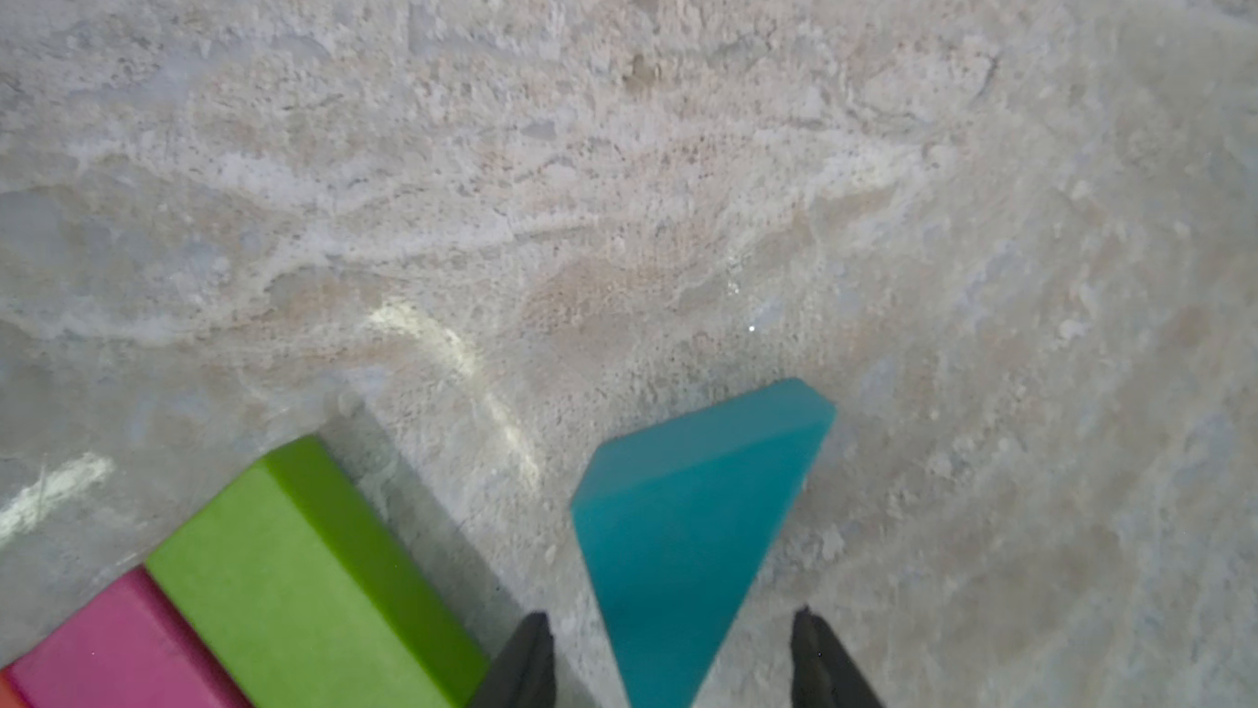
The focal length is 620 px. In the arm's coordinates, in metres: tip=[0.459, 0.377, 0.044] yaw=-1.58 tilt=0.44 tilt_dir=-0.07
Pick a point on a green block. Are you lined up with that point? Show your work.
Green block: pixel (300, 582)
Where the gripper would land: (685, 631)
Offset right in the picture ~ -0.067 m
Offset up in the picture ~ 0.003 m
Picture right, in the arm's axes = (cos(yaw), sin(yaw)) = (cos(-1.58), sin(-1.58)) = (-0.009, -1.000)
Picture up, in the arm's axes = (-sin(yaw), cos(yaw)) = (1.000, -0.009)
Move = offset right * picture right + offset up * picture up = -0.067 * (-0.009, -1.000) + 0.003 * (1.000, -0.009) = (0.004, 0.067) m
New position = tip + move = (0.459, 0.377) + (0.004, 0.067) = (0.463, 0.444) m
Distance to move = sqrt(0.004**2 + 0.067**2) = 0.067 m
Lined up (within 0.02 m)? 0.067 >= 0.02, so no
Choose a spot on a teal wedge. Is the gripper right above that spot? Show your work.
Teal wedge: pixel (684, 544)
Where the gripper would land: (685, 631)
Offset right in the picture ~ 0.000 m
Offset up in the picture ~ 0.014 m
Picture right, in the arm's axes = (cos(yaw), sin(yaw)) = (cos(-1.58), sin(-1.58)) = (-0.009, -1.000)
Picture up, in the arm's axes = (-sin(yaw), cos(yaw)) = (1.000, -0.009)
Move = offset right * picture right + offset up * picture up = 0.000 * (-0.009, -1.000) + 0.014 * (1.000, -0.009) = (0.014, 0.000) m
New position = tip + move = (0.459, 0.377) + (0.014, 0.000) = (0.473, 0.377) m
Distance to move = sqrt(0.014**2 + 0.000**2) = 0.014 m
Lined up (within 0.02 m)? 0.014 < 0.02, so yes
